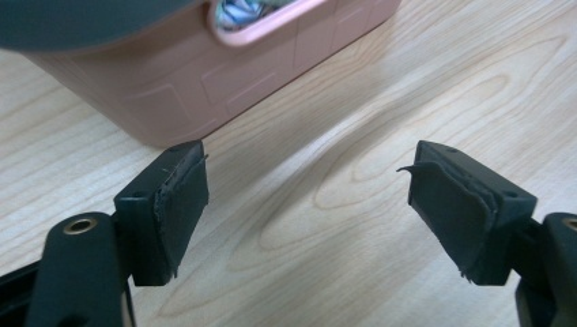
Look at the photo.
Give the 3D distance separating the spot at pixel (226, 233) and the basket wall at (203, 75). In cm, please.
6.5 cm
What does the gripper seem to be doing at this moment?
It is held open over a wooden surface next to a pink container, with nothing between its jaws.
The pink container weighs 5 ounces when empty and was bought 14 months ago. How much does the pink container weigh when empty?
5 ounces
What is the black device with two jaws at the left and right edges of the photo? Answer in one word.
Gripper
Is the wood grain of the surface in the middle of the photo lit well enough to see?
Yes, it's clearly visible
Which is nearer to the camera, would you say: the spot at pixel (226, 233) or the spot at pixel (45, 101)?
the spot at pixel (226, 233)
